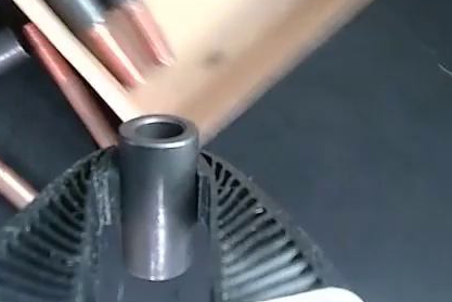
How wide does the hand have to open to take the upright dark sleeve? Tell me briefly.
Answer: About 0.019 m across.
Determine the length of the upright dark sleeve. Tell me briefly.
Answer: 0.041 m end to end.
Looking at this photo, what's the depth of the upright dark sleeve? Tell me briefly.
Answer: Depth: 0.120 m.
